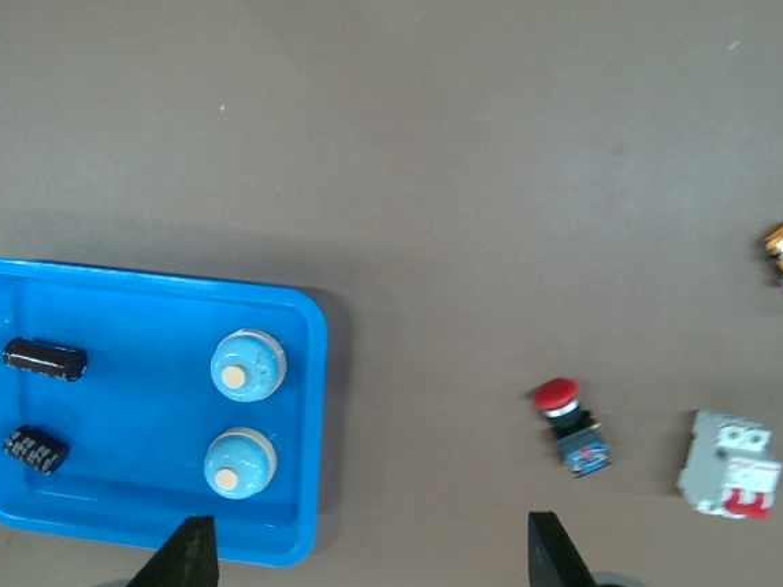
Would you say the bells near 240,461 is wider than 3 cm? yes
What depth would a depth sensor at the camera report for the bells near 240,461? 46.5 cm
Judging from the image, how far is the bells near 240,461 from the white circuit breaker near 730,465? 39.8 cm
